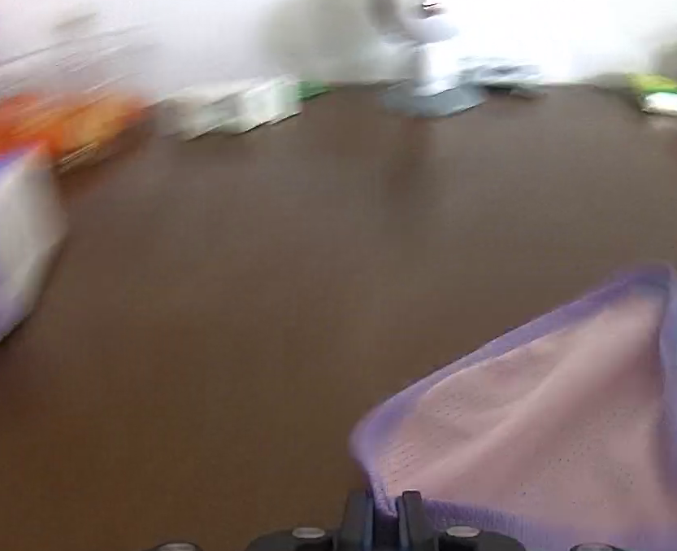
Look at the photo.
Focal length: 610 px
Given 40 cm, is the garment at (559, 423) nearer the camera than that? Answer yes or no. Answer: yes
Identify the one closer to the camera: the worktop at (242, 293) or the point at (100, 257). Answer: the worktop at (242, 293)
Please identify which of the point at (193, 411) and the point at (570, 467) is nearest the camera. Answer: the point at (570, 467)
